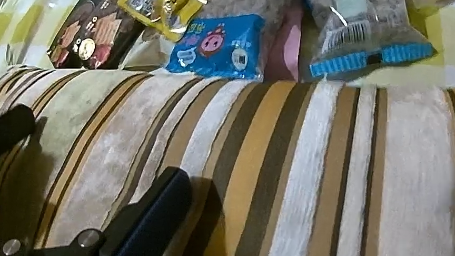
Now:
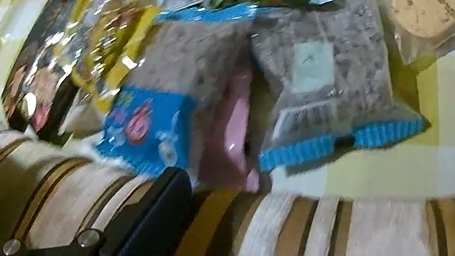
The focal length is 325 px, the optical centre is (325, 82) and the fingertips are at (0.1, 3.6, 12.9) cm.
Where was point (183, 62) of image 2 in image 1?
out of view
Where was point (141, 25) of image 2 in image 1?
out of view
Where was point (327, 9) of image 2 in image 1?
out of view
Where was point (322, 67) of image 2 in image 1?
[358, 2]
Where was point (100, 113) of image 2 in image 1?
[167, 44]
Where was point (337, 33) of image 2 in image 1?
out of view
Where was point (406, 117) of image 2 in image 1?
[419, 41]
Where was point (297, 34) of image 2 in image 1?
out of view
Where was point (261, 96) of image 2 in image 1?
[307, 30]
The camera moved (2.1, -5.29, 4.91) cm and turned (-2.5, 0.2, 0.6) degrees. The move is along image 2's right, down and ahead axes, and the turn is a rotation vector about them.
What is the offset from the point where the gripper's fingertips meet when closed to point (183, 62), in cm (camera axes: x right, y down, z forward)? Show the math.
Same point in image 1: out of view, so can't triangulate
Estimated depth ≈ 14.8 cm
Right of the camera ≈ -7.0 cm
Down from the camera ≈ -1.0 cm
From the fingertips = (right, down, depth) − fingertips = (-7.0, -1.0, 14.8) − (0.1, 3.6, 12.9) = (-7.1, -4.6, 1.9) cm
Would closing now pinch that exact spot? no
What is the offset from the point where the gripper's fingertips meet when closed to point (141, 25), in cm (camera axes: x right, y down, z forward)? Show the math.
Same point in image 1: out of view, so can't triangulate
Estimated depth ≈ 16.3 cm
Right of the camera ≈ -10.6 cm
Down from the camera ≈ -3.3 cm
From the fingertips = (right, down, depth) − fingertips = (-10.6, -3.3, 16.3) − (0.1, 3.6, 12.9) = (-10.7, -6.9, 3.4) cm
Would closing now pinch that exact spot? no
